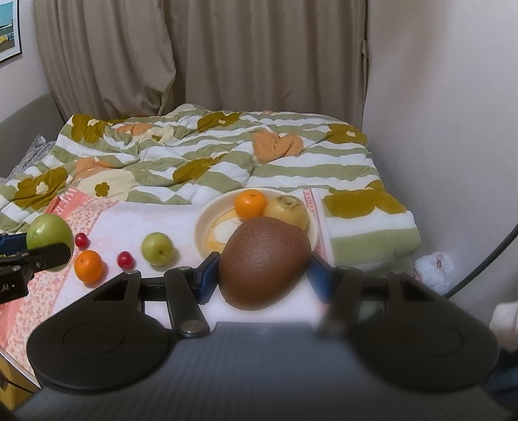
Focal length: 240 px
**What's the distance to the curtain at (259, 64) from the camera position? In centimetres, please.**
roughly 125.4 cm

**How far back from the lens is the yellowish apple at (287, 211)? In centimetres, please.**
roughly 36.1 cm

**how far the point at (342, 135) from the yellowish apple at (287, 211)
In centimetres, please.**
roughly 84.6 cm

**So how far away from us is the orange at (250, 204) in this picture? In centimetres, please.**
roughly 40.5 cm

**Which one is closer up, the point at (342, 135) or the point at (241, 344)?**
the point at (241, 344)

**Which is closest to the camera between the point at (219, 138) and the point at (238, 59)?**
the point at (219, 138)

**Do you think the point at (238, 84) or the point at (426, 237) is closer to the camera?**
the point at (426, 237)

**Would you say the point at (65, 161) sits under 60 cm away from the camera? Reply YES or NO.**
NO

